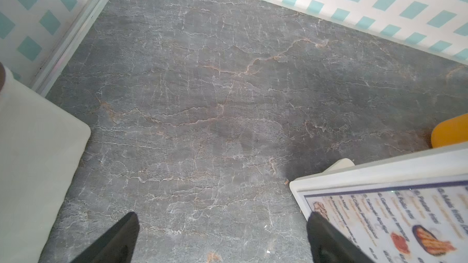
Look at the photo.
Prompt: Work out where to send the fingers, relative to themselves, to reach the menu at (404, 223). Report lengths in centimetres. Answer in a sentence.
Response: That's 14 cm to the right, 4 cm down and 2 cm forward.

